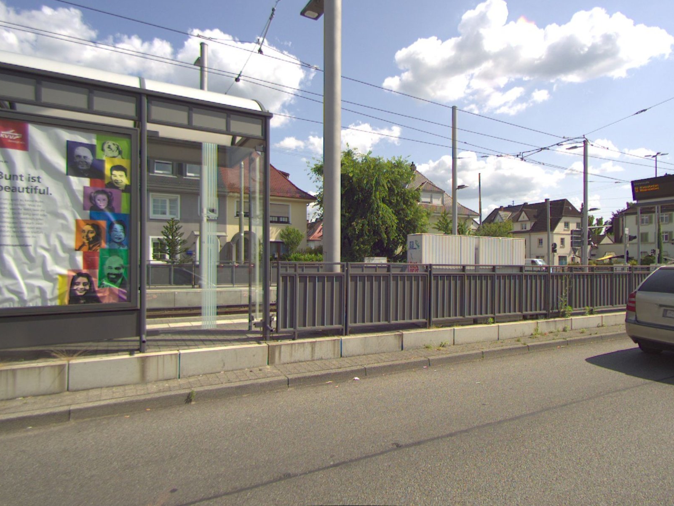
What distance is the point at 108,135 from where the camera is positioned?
4430 millimetres

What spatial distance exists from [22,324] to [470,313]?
234 inches

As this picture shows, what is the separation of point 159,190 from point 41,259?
26756 mm

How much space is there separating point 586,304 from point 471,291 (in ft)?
10.4

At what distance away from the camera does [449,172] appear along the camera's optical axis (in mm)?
20503

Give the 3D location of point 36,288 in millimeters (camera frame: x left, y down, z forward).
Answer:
(2903, 329, 4160)

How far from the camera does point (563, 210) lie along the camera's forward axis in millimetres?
75575

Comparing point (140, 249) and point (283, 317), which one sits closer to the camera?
point (140, 249)

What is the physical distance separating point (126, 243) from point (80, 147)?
1012 millimetres

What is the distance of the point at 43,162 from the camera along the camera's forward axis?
419 cm

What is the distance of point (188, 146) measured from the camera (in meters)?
6.52

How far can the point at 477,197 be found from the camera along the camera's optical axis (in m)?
50.9

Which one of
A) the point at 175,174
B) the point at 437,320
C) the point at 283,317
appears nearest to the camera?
the point at 283,317

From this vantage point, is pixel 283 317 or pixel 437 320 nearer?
pixel 283 317

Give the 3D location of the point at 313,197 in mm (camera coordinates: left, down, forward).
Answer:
(1890, -4356, 34160)

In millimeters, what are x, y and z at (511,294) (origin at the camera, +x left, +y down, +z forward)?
(-3095, 711, 7193)

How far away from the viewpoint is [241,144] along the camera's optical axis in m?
6.25

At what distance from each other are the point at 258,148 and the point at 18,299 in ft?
9.27

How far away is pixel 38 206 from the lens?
4183 mm

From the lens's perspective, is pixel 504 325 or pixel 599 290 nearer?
pixel 504 325

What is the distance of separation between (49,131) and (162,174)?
26885 mm

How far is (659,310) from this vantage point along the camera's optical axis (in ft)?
17.3

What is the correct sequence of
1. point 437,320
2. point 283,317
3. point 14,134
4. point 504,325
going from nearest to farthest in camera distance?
point 14,134 → point 283,317 → point 437,320 → point 504,325
